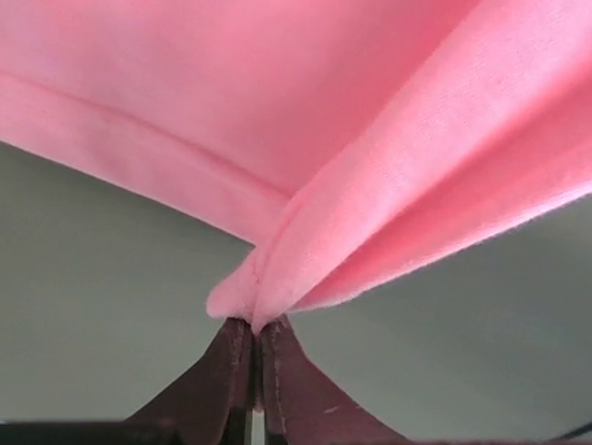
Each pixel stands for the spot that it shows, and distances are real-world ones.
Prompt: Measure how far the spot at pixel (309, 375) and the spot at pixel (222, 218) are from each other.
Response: 9.5 cm

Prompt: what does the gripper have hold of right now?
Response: it's pinching a piece of pink fabric.

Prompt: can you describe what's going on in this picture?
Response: a piece of soft pink fabric is pinched at one spot between two dark gripper fingers at the bottom of the view. the fabric fans out in folds toward the top and right. behind it is a plain grey-green surface.

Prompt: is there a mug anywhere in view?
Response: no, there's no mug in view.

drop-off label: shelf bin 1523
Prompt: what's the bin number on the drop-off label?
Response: bin 1523

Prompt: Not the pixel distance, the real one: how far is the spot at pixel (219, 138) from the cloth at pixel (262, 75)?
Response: 2.4 cm

